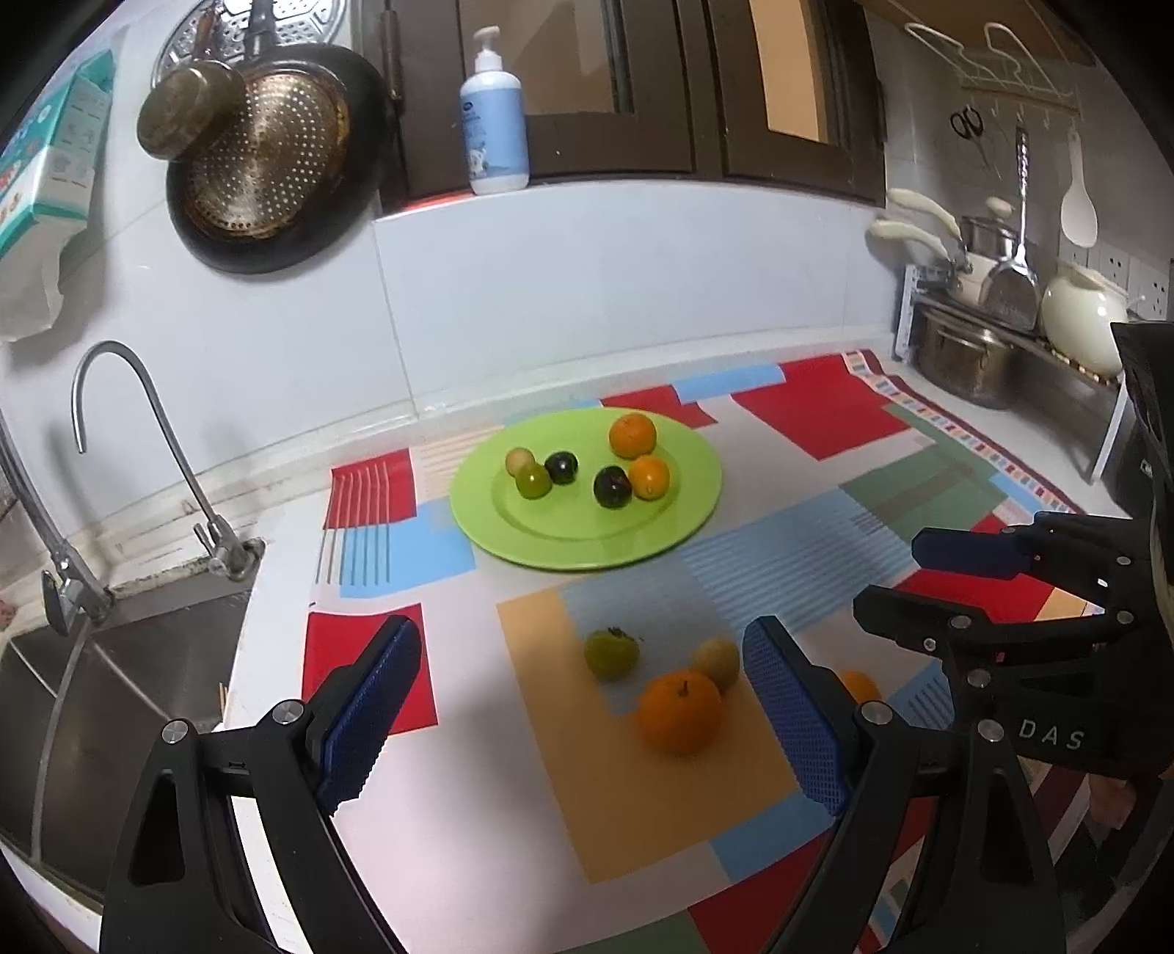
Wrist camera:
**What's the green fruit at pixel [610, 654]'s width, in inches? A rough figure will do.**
I'd estimate 1 inch.

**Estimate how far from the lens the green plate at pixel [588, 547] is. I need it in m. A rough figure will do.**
It's 0.30 metres away.

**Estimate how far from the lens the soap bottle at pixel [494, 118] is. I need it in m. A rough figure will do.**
It's roughly 0.29 metres from the lens.

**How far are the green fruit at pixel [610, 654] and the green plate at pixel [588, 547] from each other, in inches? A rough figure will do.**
I'd say 4 inches.

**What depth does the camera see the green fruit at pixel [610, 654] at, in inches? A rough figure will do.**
The green fruit at pixel [610, 654] sits about 9 inches away.

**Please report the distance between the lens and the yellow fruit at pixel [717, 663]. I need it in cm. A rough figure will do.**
Its depth is about 21 centimetres.

